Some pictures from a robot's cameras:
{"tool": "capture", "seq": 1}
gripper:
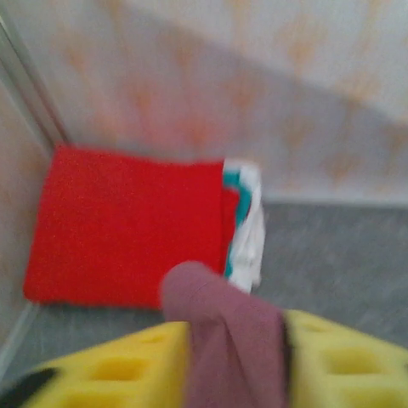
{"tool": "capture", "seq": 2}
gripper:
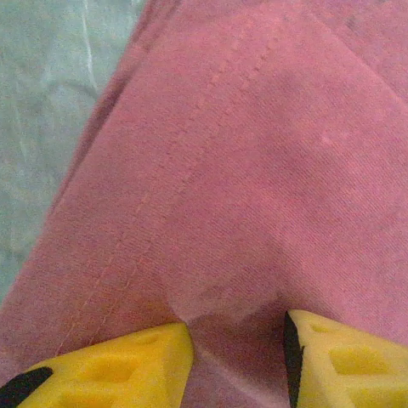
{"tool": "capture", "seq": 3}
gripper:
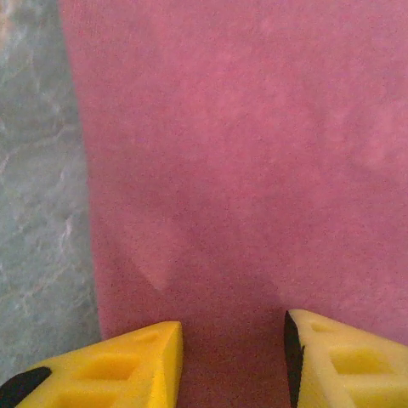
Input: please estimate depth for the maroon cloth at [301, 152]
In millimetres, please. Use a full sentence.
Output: The distance between the camera and the maroon cloth at [301, 152] comes out to 111 millimeters.
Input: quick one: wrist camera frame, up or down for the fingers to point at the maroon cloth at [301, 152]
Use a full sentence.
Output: Judging by the wrist camera, the tool tip reaches alignment with the maroon cloth at [301, 152] by moving up.
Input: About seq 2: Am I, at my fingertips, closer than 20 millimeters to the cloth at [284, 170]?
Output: nope
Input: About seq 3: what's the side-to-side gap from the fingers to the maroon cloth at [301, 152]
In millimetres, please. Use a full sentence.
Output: Taken left-right from the claw, the maroon cloth at [301, 152] is located 22 millimeters to the right.
